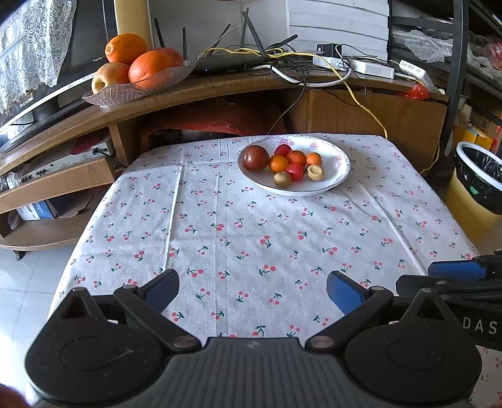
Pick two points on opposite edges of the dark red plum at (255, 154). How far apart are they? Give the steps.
Physical span ≈ 4.2 cm
Opposite edges: (255, 145), (255, 171)
Span in the image = 171 - 145 = 26 px
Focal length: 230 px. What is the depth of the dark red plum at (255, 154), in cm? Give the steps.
Depth = focal length * physical span / span in the image = 230 * 4.2 / 26 = 37.2 cm
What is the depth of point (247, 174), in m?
0.362
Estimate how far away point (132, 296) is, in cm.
8.1
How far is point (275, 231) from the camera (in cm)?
29.9
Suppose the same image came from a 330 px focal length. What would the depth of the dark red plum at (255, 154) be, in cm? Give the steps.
Depth = focal length * physical span / span in the image = 330 * 4.2 / 26 = 53.3 cm
